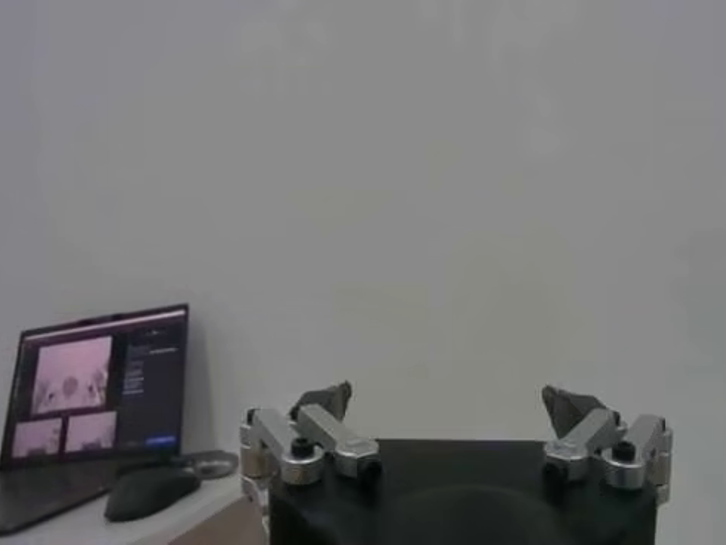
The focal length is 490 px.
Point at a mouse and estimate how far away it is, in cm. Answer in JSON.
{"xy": [150, 489], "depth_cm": 51.7}
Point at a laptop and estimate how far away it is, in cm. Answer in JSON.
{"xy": [97, 390], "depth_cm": 79.7}
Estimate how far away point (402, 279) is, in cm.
74.5
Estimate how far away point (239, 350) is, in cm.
79.5
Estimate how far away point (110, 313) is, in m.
0.857
